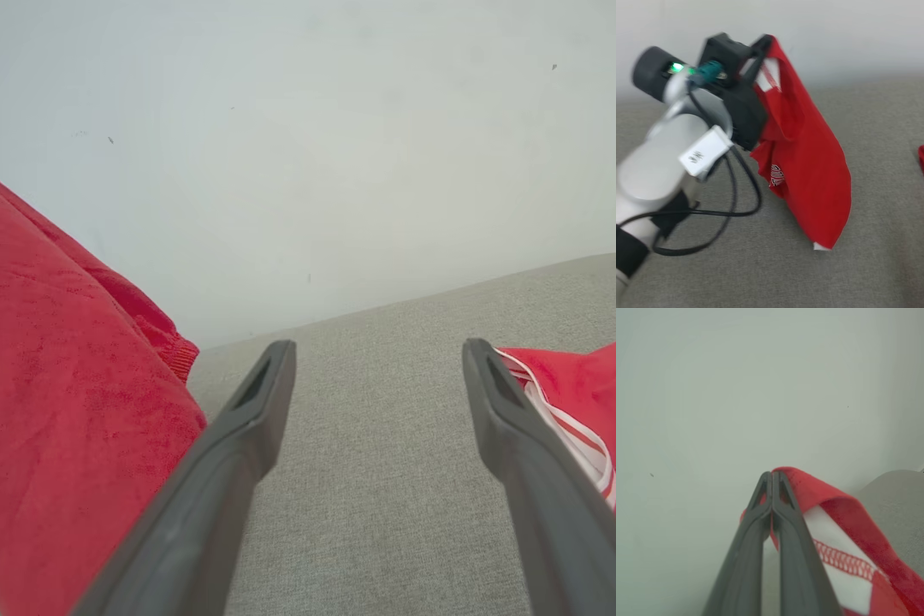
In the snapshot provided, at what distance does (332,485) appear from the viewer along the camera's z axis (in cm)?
26.4

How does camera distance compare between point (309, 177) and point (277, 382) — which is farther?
point (309, 177)

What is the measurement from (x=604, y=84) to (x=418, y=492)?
0.54 metres

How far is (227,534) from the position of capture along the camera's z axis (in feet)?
0.24

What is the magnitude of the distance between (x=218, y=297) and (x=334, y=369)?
32.0 cm

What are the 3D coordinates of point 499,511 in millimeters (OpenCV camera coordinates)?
(103, 111, 214)

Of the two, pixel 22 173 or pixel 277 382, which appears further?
pixel 22 173

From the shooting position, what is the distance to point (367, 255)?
23.33 inches

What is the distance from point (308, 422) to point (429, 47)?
43.9 centimetres

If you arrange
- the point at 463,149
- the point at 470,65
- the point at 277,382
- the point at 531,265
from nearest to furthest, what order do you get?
the point at 277,382, the point at 470,65, the point at 463,149, the point at 531,265

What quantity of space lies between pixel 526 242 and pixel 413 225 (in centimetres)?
16.7

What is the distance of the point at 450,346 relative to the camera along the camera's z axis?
34.9 centimetres

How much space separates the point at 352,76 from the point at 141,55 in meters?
0.24

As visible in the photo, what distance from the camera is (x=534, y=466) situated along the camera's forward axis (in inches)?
2.76

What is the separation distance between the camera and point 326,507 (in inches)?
9.94

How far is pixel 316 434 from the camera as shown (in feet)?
1.00

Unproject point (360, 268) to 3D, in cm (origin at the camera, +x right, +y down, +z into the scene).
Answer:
(7.6, -5.6, 60.4)

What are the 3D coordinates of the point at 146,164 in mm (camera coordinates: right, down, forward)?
(-198, -179, 569)

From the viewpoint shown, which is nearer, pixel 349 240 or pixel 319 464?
pixel 319 464

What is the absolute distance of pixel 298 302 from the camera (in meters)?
0.64

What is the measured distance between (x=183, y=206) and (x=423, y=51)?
1.171 feet

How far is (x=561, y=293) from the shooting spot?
37.6cm

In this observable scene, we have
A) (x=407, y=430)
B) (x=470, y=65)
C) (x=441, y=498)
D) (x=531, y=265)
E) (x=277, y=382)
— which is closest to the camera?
(x=277, y=382)
